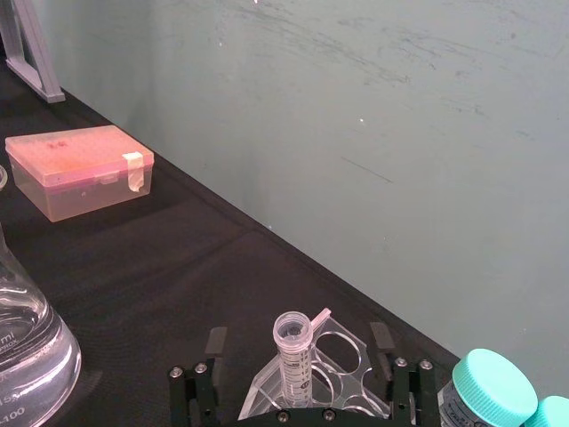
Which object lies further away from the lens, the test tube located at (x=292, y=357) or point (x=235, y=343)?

point (x=235, y=343)

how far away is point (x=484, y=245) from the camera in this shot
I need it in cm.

approximately 63.0 cm

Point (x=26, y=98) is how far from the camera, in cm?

approximately 53.3 cm

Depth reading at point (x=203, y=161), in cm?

approximately 98.6 cm

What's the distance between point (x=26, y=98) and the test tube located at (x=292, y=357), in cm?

approximately 59.8 cm

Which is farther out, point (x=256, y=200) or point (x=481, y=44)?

point (x=256, y=200)

